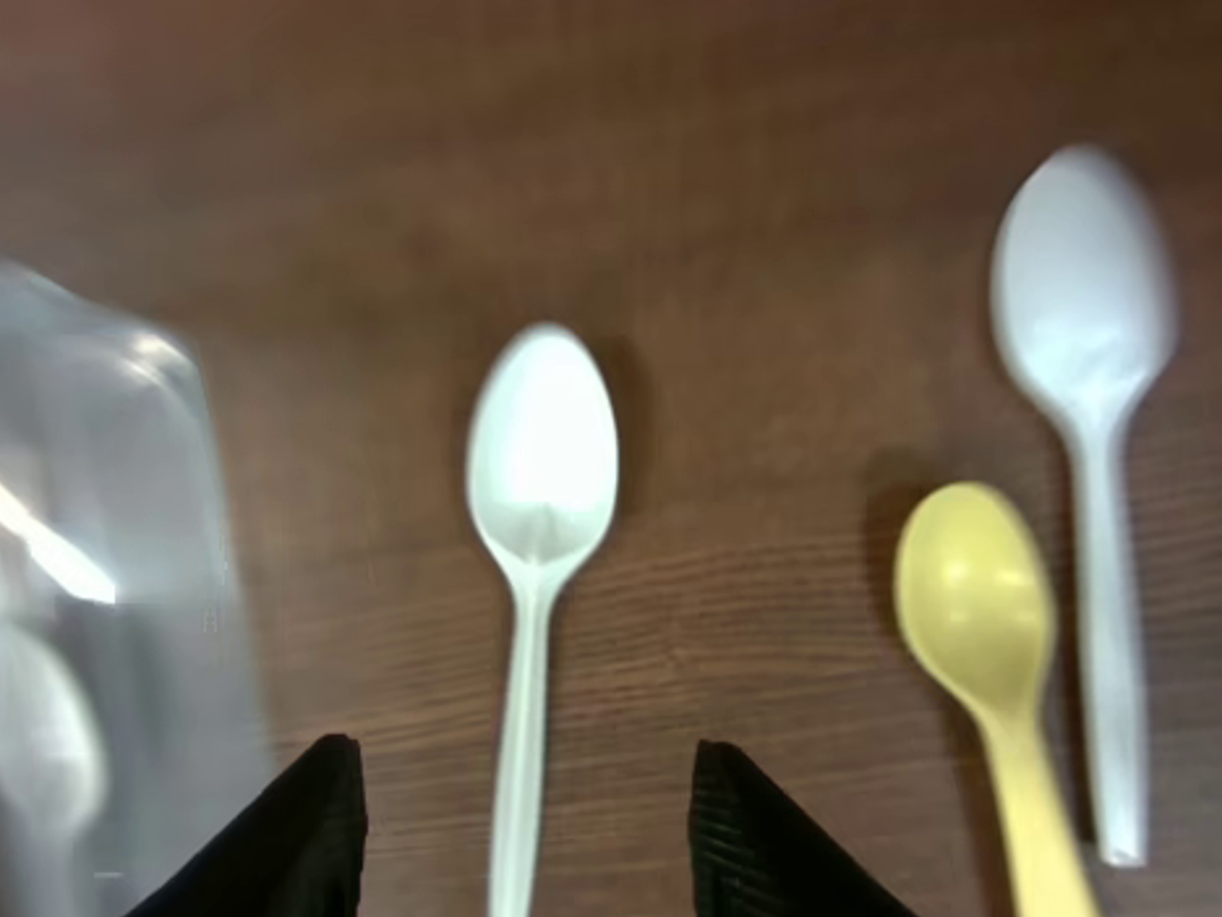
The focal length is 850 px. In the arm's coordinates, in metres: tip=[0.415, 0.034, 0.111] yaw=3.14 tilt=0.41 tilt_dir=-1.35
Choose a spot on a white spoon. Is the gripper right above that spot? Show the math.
White spoon: pixel (1082, 275)
Going straight down, the gripper lands at: (574, 587)
Gap right in the image ≈ 0.120 m
Gap up in the image ≈ 0.077 m
Image right, in the arm's axes = (cos(yaw), sin(yaw)) = (cos(3.14), sin(3.14)) = (-1.000, 0.002)
Image up, in the arm's axes = (-sin(yaw), cos(yaw)) = (-0.002, -1.000)
Move = gap right · image right + gap up · image up = 0.120 · (-1.000, 0.002) + 0.077 · (-0.002, -1.000) = (-0.120, -0.077) m
Goal = tip + move = (0.415, 0.034) + (-0.120, -0.077) = (0.295, -0.043) m
Length of the move = √((-0.120)² + (-0.077)²) = 0.143 m
Lined up (within 0.02 m)? 0.143 ≥ 0.02, so no
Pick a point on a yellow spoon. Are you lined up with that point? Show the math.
Yellow spoon: pixel (970, 583)
Going straight down, the gripper lands at: (574, 587)
Gap right in the image ≈ 0.092 m
Gap up in the image ≈ 0.005 m
Image right, in the arm's axes = (cos(yaw), sin(yaw)) = (cos(3.14), sin(3.14)) = (-1.000, 0.002)
Image up, in the arm's axes = (-sin(yaw), cos(yaw)) = (-0.002, -1.000)
Move = gap right · image right + gap up · image up = 0.092 · (-1.000, 0.002) + 0.005 · (-0.002, -1.000) = (-0.092, -0.005) m
Goal = tip + move = (0.415, 0.034) + (-0.092, -0.005) = (0.323, 0.029) m
Length of the move = √((-0.092)² + (-0.005)²) = 0.092 m
Lined up (within 0.02 m)? 0.092 ≥ 0.02, so no
